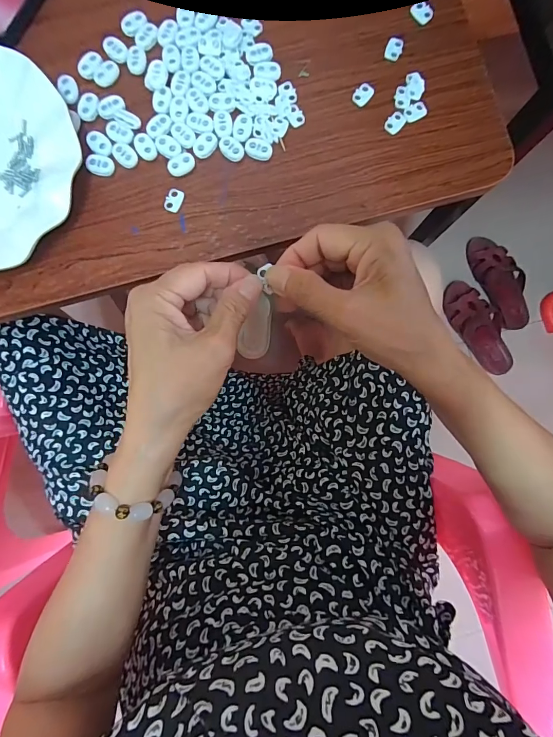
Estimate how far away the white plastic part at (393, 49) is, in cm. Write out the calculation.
Edge pixels: (397, 37), (390, 61)
Real span ≈ 2.2 cm
Span in pixels = √((397 − 390)² + (61 − 37)²) = 25 px
Focal length ≈ 370 px
Distance = focal length × real span / span in pixels = 370 × 2.2 / 25 = 32.6 cm
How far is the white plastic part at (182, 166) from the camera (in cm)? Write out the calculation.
Edge pixels: (168, 171), (194, 158)
Real span ≈ 2.4 cm
Span in pixels = √((194 − 168)² + (171 − 158)²) = 29 px
Distance = focal length × real span / span in pixels = 370 × 2.4 / 29 = 30.6 cm
